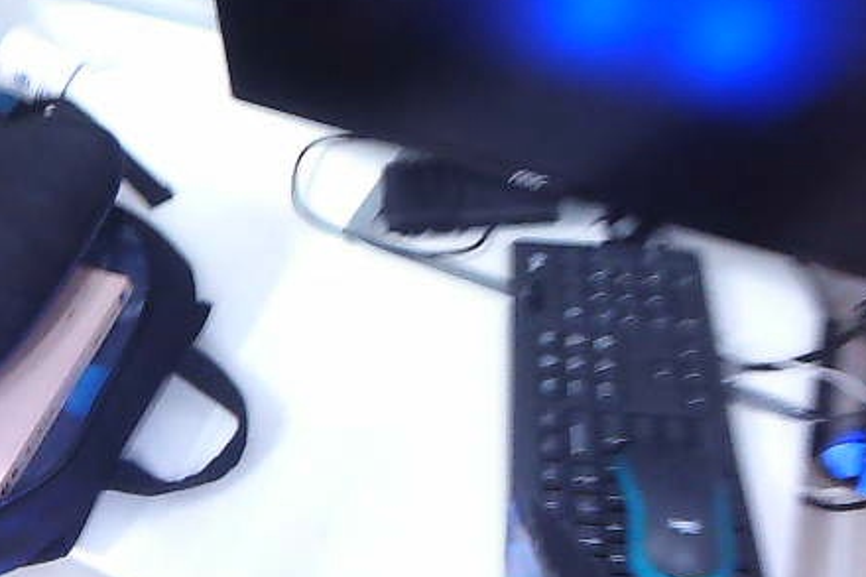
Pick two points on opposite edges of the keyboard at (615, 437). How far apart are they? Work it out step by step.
True size ≈ 13.6 cm
Opposite edges: (512, 437), (729, 437)
Size in the image = 729 − 512 = 217 px
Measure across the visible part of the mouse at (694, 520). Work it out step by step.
True size ≈ 6.1 cm
Opposite edges: (626, 530), (732, 516)
Size in the image = √((732 − 626)² + (530 − 516)²) = 107 px
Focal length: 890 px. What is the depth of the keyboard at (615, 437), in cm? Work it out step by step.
Depth = focal length × true size / size in the image = 890 × 13.6 / 217 = 55.8 cm
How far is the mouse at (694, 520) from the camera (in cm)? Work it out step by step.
Depth = focal length × true size / size in the image = 890 × 6.1 / 107 = 50.7 cm
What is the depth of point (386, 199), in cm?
76.8
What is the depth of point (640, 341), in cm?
63.2
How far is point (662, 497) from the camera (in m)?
0.517
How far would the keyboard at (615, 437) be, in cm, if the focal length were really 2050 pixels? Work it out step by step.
Depth = focal length × true size / size in the image = 2050 × 13.6 / 217 = 128.5 cm
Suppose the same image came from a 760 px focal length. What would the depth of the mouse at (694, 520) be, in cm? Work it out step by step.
Depth = focal length × true size / size in the image = 760 × 6.1 / 107 = 43.3 cm
